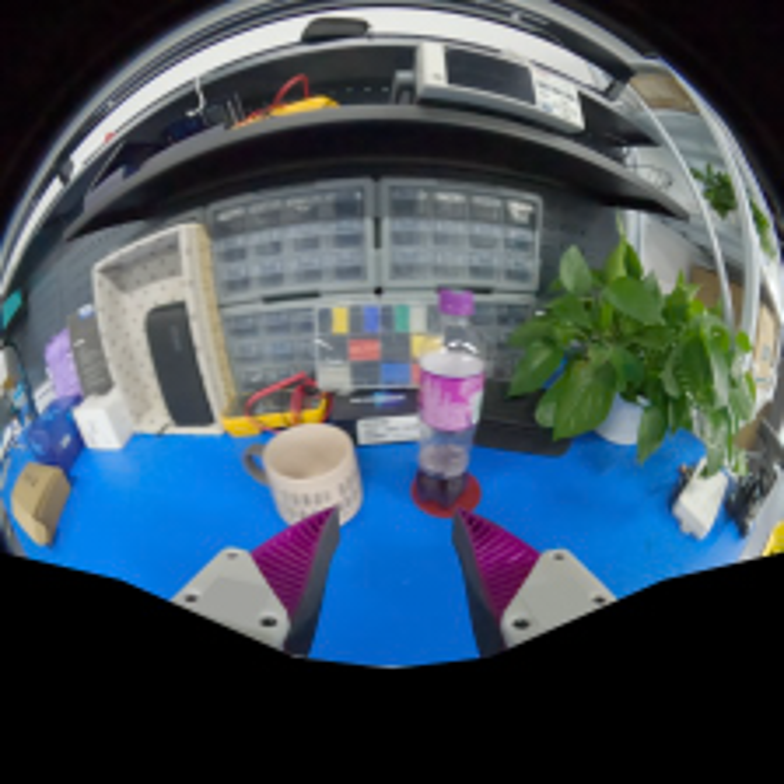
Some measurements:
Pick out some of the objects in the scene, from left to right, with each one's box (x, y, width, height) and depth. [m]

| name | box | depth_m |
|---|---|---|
| black rectangular case | [147, 304, 67, 123] | 0.371 |
| clear plastic drawer cabinet | [206, 178, 172, 126] | 0.416 |
| beige mug | [242, 424, 122, 101] | 0.358 |
| clear plastic drawer cabinet | [382, 178, 160, 112] | 0.428 |
| red round coaster | [410, 476, 73, 42] | 0.357 |
| clear plastic bottle | [416, 290, 70, 218] | 0.249 |

